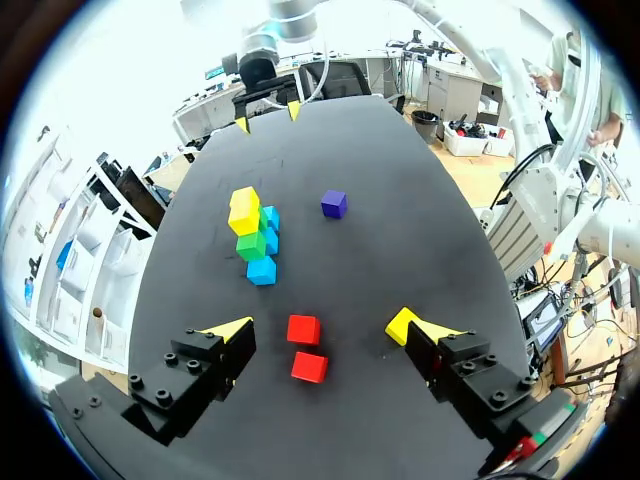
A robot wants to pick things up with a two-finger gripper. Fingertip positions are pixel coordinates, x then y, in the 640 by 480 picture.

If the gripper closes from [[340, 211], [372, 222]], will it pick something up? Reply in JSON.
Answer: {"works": false, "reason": "finger_hits_object"}

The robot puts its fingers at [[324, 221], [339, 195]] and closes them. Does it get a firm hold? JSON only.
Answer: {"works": true}

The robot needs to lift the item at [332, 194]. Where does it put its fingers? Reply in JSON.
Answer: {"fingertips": [[323, 223], [352, 198]]}

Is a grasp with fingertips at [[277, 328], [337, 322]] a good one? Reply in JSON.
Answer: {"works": true}

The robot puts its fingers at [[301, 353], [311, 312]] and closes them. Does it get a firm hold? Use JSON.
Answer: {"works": false, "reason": "blocked"}

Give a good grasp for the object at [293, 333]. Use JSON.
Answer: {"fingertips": [[286, 329], [328, 335]]}

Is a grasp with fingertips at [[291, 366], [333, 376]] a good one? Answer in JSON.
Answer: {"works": true}

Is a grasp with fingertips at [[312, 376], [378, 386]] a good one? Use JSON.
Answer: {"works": false, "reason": "finger_hits_object"}

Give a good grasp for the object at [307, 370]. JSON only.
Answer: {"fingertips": [[291, 361], [335, 372]]}

